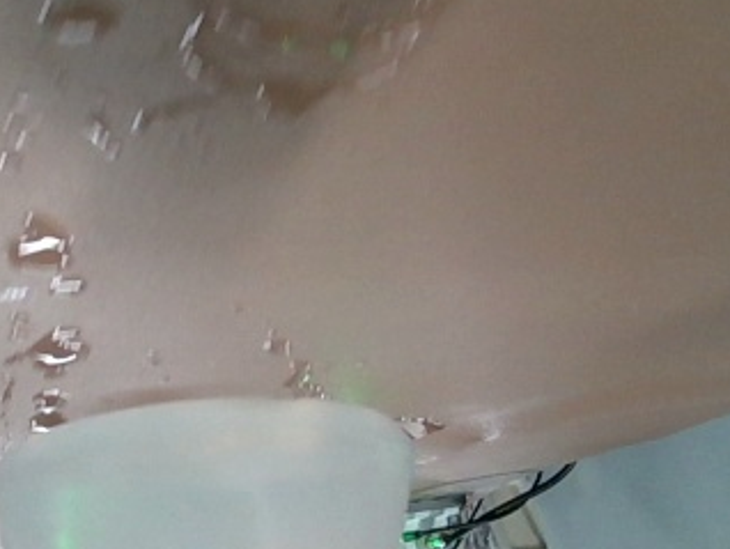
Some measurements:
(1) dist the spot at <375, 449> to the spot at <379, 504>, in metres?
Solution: approximately 0.008 m
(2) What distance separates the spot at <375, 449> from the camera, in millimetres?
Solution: approximately 135 mm
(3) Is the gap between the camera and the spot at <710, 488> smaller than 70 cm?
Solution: no
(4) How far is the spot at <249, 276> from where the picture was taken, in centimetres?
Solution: approximately 32.1 cm
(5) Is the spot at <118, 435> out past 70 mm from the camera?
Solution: yes
